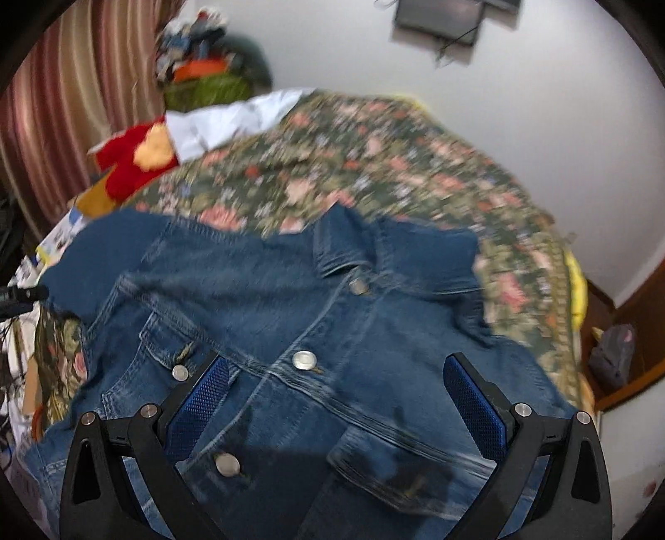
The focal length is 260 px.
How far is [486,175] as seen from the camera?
48.2 centimetres

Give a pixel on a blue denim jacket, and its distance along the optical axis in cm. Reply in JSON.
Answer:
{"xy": [290, 323], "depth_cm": 22.7}

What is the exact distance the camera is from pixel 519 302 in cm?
26.4

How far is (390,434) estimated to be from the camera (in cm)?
15.9

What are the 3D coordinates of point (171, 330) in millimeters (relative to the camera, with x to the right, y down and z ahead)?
(-167, 51, 219)

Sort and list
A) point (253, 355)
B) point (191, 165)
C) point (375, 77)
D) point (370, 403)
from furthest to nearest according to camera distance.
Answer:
1. point (375, 77)
2. point (191, 165)
3. point (253, 355)
4. point (370, 403)

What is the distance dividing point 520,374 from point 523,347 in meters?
0.034

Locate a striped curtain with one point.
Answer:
(53, 104)

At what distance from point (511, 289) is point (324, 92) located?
0.742 meters

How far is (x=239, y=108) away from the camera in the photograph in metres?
0.555

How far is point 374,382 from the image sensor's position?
0.623 feet

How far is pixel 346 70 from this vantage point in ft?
3.519

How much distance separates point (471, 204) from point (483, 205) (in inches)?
1.50

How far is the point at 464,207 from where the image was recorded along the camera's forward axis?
1.103 feet

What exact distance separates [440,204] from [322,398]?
290 mm

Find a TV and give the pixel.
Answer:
(441, 16)

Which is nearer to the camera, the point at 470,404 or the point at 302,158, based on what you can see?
the point at 470,404

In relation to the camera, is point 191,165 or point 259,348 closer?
point 259,348

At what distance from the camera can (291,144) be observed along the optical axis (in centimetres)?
46.2

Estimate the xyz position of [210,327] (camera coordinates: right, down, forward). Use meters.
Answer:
(-0.124, 0.047, 0.229)

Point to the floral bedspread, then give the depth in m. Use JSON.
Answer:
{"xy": [374, 165], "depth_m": 0.499}
